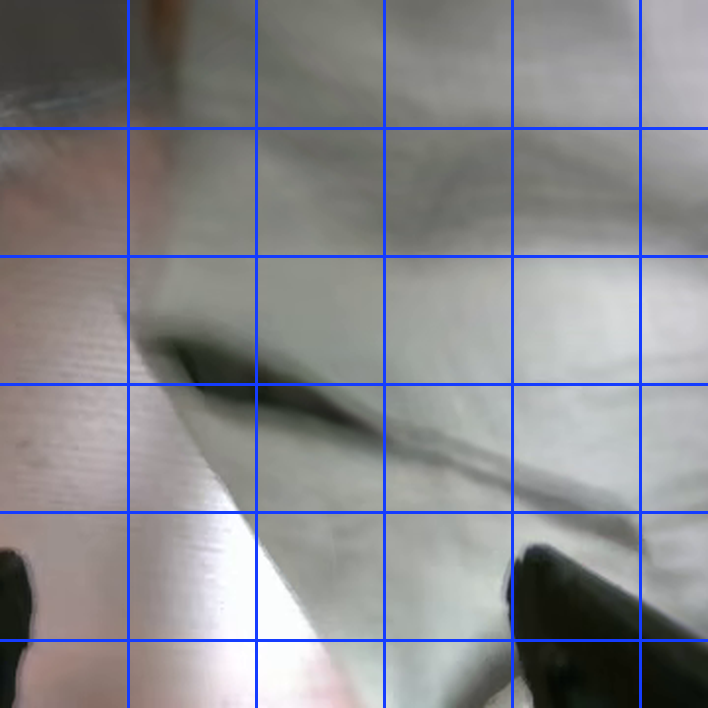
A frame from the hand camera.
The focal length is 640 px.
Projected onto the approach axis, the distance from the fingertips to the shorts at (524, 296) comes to 13.0 cm.
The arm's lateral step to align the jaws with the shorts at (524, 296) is 8.5 cm to the right.
